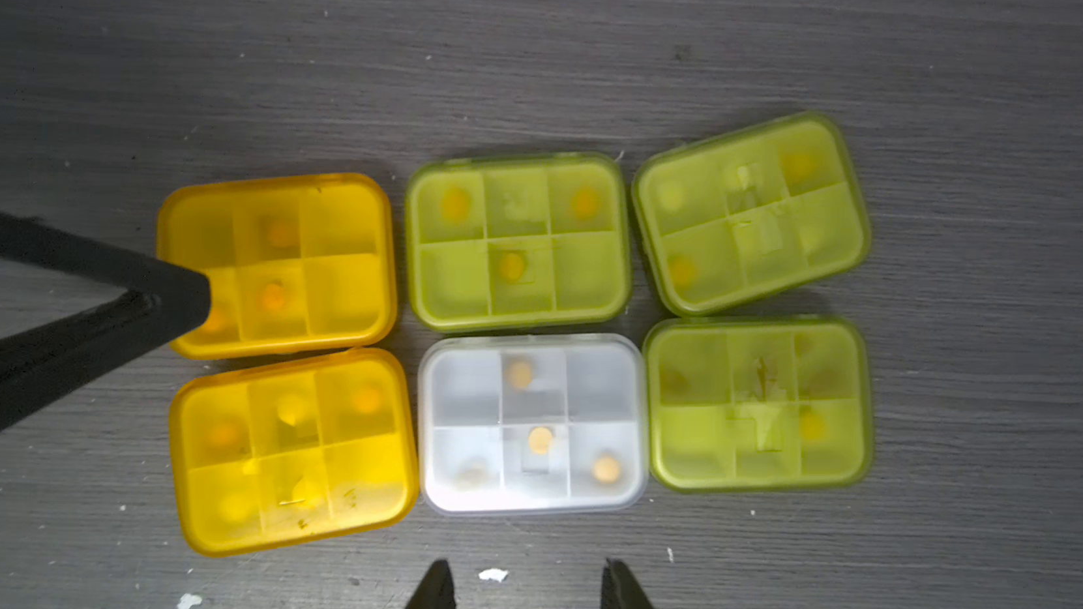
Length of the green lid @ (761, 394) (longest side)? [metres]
0.091
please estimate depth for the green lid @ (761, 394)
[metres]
0.181
